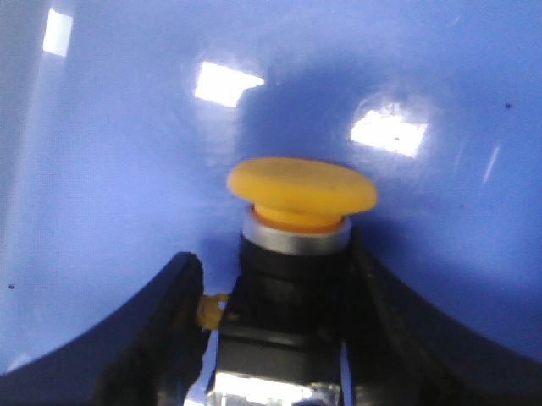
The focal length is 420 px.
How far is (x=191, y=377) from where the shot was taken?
0.368 ft

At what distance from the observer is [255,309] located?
10.3cm

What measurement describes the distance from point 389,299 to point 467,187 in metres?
0.05

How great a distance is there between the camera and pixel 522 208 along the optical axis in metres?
0.12

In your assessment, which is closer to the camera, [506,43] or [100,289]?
[506,43]

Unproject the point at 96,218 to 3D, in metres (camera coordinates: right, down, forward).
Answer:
(-0.056, 0.010, 0.134)

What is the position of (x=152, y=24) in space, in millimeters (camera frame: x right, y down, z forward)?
(-35, -48, 123)

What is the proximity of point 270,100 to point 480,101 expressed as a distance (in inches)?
2.32

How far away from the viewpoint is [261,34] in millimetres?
121

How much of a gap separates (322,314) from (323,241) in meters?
0.02

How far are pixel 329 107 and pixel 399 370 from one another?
72 millimetres

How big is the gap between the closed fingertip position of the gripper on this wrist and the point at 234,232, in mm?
26

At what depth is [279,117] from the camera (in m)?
0.12

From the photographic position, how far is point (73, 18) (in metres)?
0.12

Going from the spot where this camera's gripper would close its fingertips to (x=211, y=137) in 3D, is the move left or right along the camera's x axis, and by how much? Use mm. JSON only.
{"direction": "left", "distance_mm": 18}

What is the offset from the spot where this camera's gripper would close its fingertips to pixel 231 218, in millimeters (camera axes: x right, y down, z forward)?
(-12, -23, 14)

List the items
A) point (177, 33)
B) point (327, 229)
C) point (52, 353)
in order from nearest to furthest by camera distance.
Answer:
point (52, 353) → point (327, 229) → point (177, 33)

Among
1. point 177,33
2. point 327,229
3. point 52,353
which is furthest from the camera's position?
point 177,33

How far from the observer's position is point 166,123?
12.8cm

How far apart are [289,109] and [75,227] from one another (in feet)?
0.26

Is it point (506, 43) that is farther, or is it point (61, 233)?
point (61, 233)

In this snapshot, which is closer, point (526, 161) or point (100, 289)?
point (526, 161)

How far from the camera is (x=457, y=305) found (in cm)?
12.7

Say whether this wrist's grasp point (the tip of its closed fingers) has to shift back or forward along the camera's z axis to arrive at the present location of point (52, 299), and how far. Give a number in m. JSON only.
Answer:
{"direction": "forward", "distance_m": 0.024}

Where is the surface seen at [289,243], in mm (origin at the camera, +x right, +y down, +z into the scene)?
(4, 14, 99)

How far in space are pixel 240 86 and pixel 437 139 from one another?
59 mm

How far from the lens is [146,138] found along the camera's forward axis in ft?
0.42
